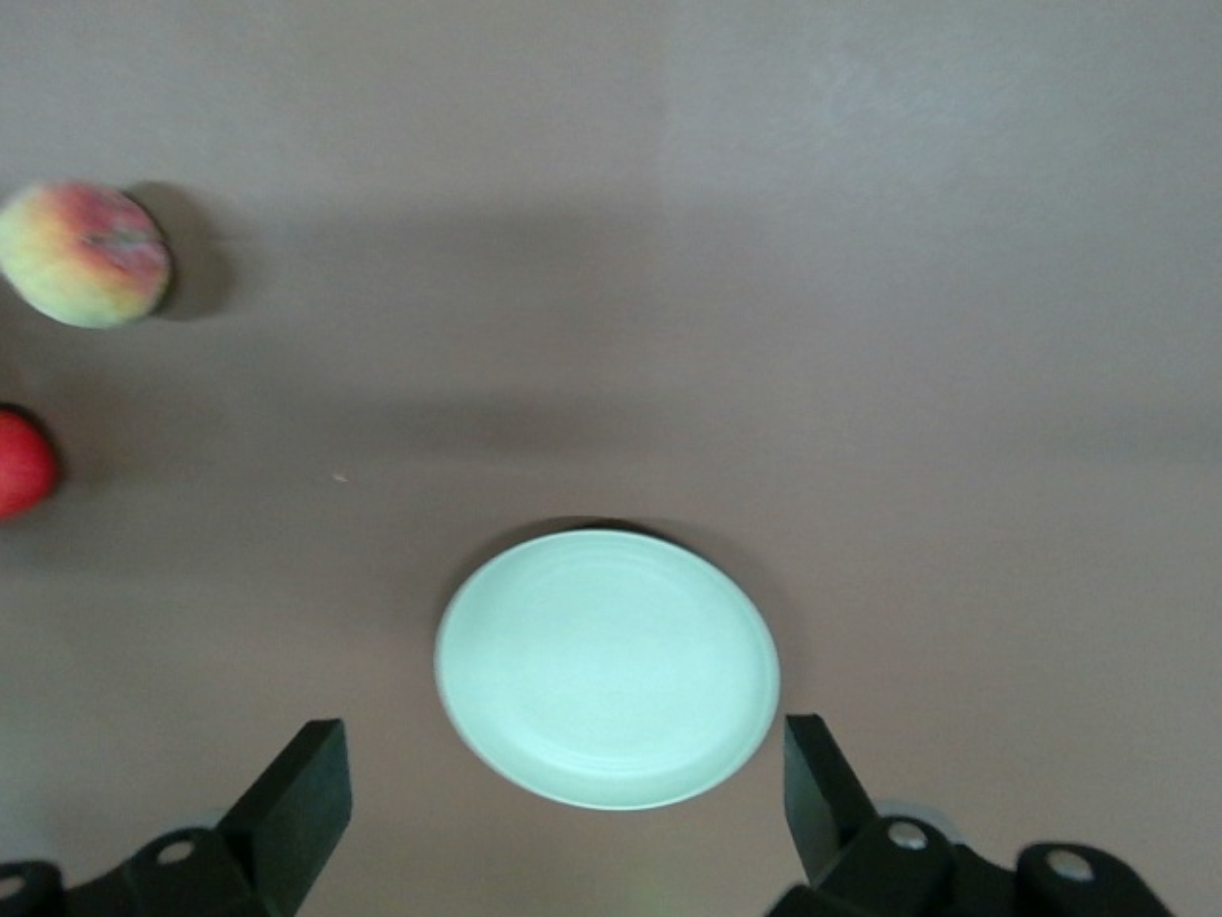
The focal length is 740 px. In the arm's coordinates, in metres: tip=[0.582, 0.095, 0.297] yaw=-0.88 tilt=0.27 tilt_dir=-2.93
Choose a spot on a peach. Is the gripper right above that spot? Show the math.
Peach: pixel (83, 249)
Spot straight below the gripper: (654, 389)
Offset right in the image ≈ -0.289 m
Offset up in the image ≈ 0.087 m
Image right, in the arm's axes = (cos(yaw), sin(yaw)) = (cos(-0.88), sin(-0.88)) = (0.637, -0.771)
Image up, in the arm's axes = (-sin(yaw), cos(yaw)) = (0.771, 0.637)
Move = offset right · image right + offset up · image up = -0.289 · (0.637, -0.771) + 0.087 · (0.771, 0.637) = (-0.117, 0.278) m
Target = tip + move = (0.582, 0.095) + (-0.117, 0.278) = (0.465, 0.373) m
Distance to move = √((-0.117)² + 0.278²) = 0.302 m
Lined up (within 0.02 m)? 0.302 ≥ 0.02, so no
